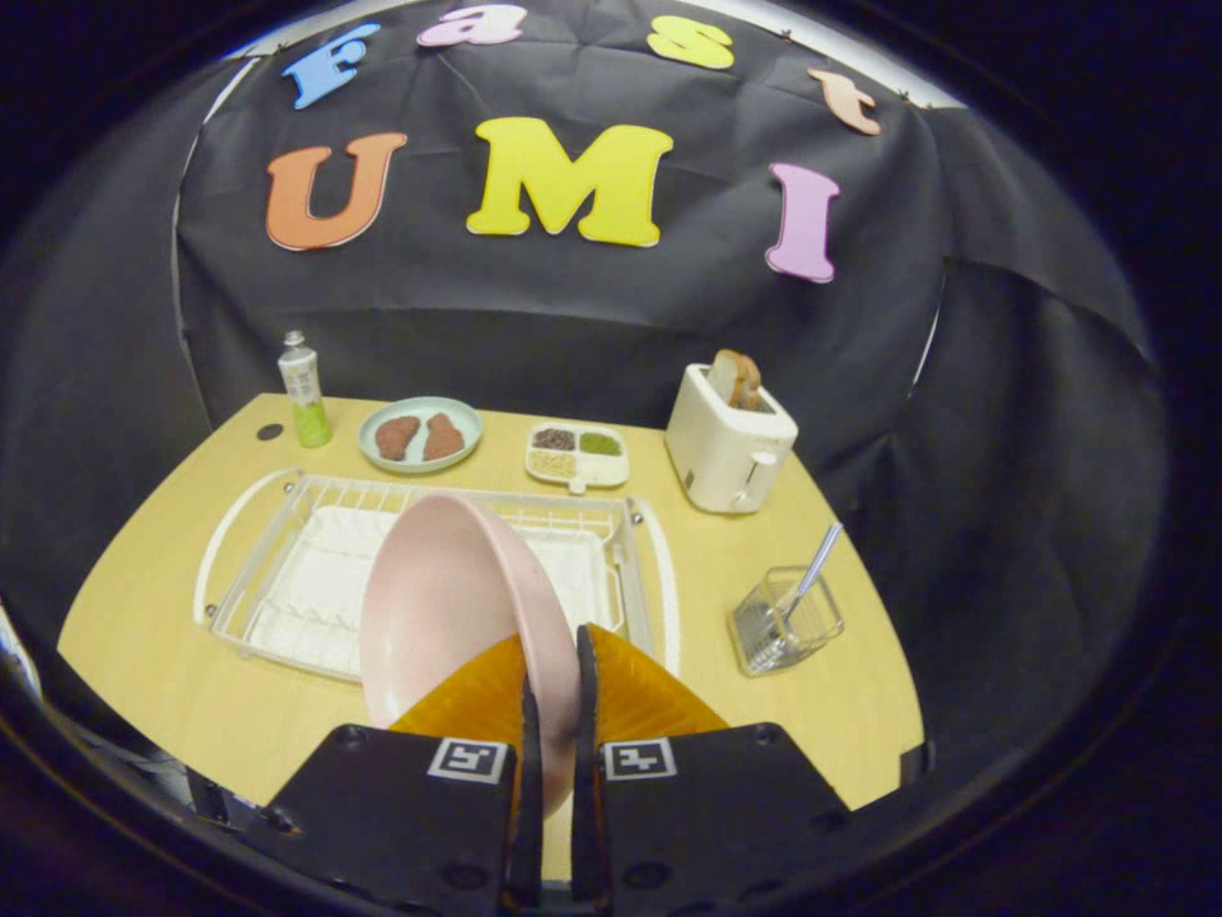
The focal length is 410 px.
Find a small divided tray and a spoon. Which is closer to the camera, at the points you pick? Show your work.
Small divided tray: pixel (575, 456), depth: about 66.3 cm
Spoon: pixel (815, 568), depth: about 33.7 cm
Comparison: 33.7 < 66.3
Closer to the camera: spoon
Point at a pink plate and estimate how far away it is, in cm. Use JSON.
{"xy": [451, 599], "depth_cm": 22.7}
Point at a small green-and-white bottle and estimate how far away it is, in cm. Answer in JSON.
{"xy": [302, 390], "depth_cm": 52.6}
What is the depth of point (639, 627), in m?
0.349
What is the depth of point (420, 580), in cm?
23.9
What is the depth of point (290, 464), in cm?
58.0
